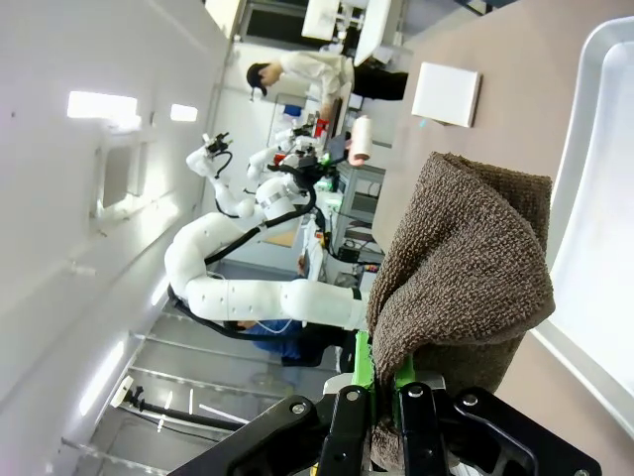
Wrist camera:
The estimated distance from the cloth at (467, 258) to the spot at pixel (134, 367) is 4.00 meters.
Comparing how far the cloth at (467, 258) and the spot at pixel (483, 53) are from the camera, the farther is the spot at pixel (483, 53).
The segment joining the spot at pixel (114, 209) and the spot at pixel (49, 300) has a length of 1.14 meters.
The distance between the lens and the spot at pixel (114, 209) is 2.92 meters.
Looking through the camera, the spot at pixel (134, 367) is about 3.38 meters away.
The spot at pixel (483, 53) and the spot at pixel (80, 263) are 2.86 meters apart.
